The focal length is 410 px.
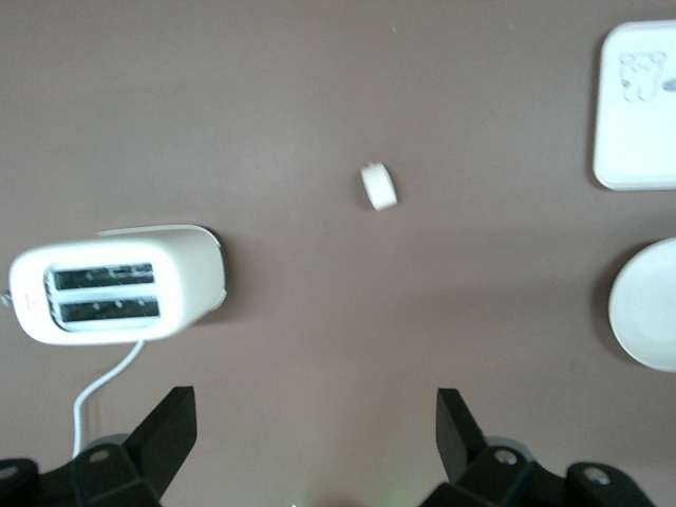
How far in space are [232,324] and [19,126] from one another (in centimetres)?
44.8

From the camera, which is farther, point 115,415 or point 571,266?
point 115,415

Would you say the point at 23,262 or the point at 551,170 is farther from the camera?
the point at 551,170

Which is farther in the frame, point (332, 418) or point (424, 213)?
point (332, 418)

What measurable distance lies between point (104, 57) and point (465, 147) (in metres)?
0.55

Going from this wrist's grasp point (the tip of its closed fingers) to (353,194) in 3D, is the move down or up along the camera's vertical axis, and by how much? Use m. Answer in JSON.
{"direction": "up", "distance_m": 0.157}

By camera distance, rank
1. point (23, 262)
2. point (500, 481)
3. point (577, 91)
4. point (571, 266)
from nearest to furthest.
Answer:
point (500, 481), point (23, 262), point (577, 91), point (571, 266)

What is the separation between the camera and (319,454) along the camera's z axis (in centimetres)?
68.4

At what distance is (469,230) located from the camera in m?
0.61

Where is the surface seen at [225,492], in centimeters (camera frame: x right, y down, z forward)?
(-20.1, 40.8, 70.6)

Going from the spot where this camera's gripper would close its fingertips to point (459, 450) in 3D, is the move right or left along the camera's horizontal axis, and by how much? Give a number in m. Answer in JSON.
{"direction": "right", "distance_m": 0.045}

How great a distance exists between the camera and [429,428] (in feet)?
2.19

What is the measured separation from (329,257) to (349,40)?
315 mm

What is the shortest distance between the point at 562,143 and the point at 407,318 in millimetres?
343

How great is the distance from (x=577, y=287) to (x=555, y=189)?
0.15 metres

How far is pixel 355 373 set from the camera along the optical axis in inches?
25.94

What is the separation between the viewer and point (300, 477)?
69.3cm

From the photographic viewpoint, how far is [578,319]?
0.63 metres

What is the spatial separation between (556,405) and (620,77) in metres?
0.50

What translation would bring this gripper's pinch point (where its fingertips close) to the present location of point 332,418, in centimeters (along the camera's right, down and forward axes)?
(-0.5, 20.3, 50.9)

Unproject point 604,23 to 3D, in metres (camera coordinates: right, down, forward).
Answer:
(0.364, -0.324, 0.561)

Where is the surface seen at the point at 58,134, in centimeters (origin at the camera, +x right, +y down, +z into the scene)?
(-43.5, -19.0, 62.4)

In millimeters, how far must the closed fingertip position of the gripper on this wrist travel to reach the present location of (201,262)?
437

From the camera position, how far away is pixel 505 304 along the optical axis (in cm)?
63.0

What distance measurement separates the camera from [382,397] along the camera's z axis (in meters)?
0.66

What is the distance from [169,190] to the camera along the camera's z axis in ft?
2.06

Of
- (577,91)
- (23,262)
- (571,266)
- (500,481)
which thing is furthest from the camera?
(571,266)
